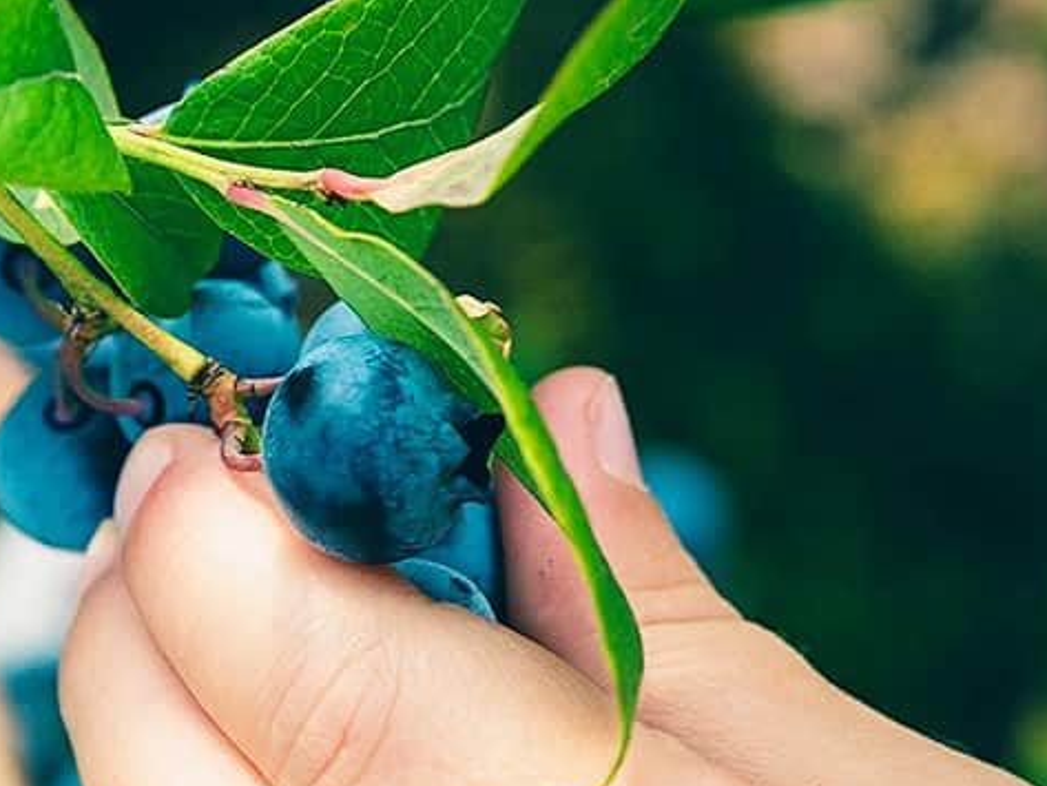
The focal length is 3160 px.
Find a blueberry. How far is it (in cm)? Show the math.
Position in the image: (372, 450)
Opposite edges: (299, 366), (446, 534)
Size in the image = √((446 - 299)² + (534 - 366)²) = 223 px
True size ≈ 1.4 cm
Distance from the camera = focal length × true size / size in the image = 3160 × 1.4 / 223 = 19.8 cm
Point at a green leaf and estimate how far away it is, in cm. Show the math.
Position in the image: (477, 377)
Opposite edges: (251, 191), (636, 718)
Size in the image = √((636 - 251)² + (718 - 191)²) = 653 px
True size ≈ 3.8 cm
Distance from the camera = focal length × true size / size in the image = 3160 × 3.8 / 653 = 18.4 cm
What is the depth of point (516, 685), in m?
0.21
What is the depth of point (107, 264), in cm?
20.4
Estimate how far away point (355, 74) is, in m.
0.20
